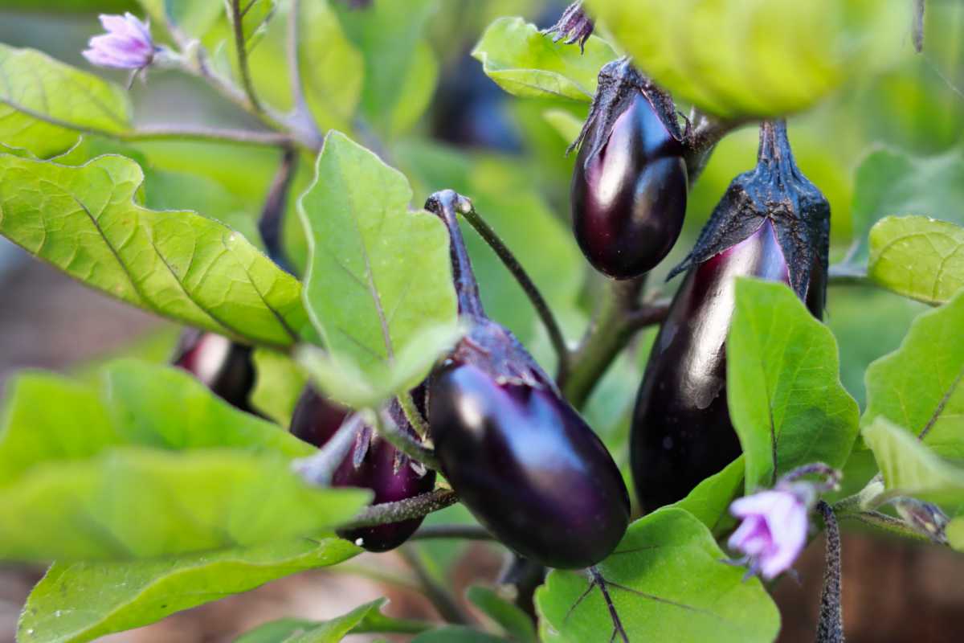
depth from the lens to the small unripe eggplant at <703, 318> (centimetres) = 46.6
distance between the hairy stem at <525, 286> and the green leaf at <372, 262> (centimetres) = 8.2
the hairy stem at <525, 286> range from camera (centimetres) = 50.8
